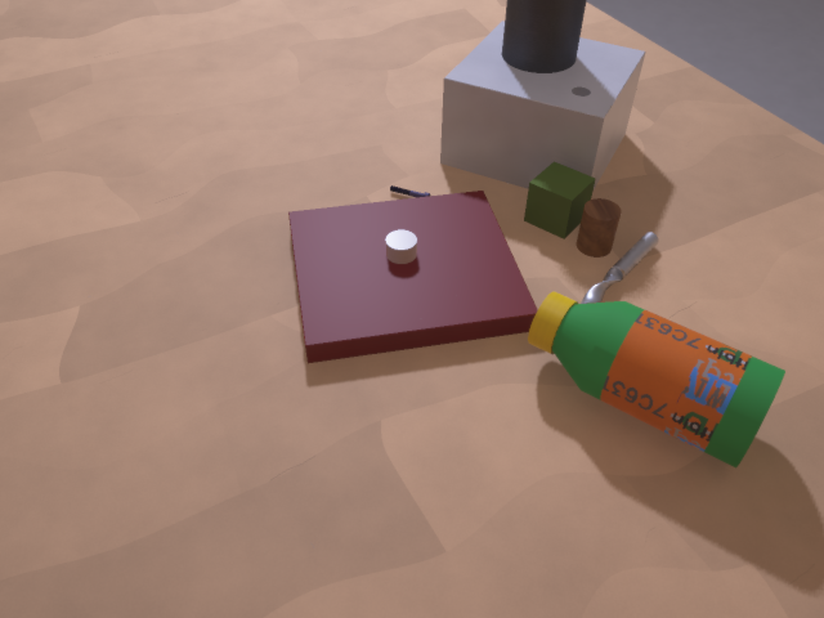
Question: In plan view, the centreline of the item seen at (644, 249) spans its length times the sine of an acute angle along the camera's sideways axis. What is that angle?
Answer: 40 deg

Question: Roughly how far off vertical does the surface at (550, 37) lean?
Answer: 0 deg

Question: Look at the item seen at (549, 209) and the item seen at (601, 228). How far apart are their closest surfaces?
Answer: 7 millimetres

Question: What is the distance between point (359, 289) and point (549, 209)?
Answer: 136 millimetres

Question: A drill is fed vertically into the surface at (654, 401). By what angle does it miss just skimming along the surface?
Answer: 15 deg

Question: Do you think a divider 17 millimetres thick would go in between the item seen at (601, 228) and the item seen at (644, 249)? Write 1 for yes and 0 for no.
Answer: 0

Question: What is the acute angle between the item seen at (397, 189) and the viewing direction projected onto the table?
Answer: 68 deg

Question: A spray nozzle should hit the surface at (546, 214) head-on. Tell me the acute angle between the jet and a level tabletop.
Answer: 0 deg

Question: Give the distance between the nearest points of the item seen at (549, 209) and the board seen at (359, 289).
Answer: 23 millimetres

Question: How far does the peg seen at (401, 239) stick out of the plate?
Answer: 11 millimetres

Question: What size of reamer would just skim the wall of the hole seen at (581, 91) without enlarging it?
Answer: 12 millimetres

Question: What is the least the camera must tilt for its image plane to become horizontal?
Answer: 45 deg

